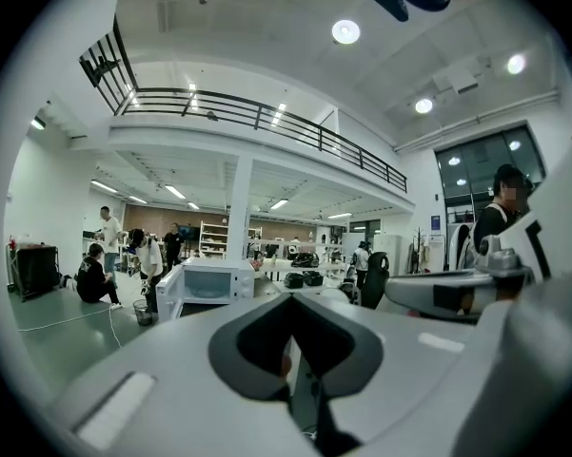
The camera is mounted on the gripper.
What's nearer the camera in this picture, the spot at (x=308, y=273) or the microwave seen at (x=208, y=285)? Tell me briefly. The microwave seen at (x=208, y=285) is closest.
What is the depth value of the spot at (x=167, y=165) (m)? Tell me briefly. It's 2.47 m away.
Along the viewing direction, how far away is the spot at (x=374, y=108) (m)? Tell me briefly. Approximately 3.00 m.
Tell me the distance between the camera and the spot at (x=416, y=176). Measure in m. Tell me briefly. Close to 3.57 m.
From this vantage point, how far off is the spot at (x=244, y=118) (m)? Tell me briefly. 2.03 m or so.
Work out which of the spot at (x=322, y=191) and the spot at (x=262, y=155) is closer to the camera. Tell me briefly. The spot at (x=262, y=155) sits closer.
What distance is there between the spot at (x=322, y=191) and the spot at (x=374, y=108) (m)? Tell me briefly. Straight line: 3.06 m.
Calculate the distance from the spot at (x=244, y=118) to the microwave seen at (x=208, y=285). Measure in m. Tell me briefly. 2.55 m
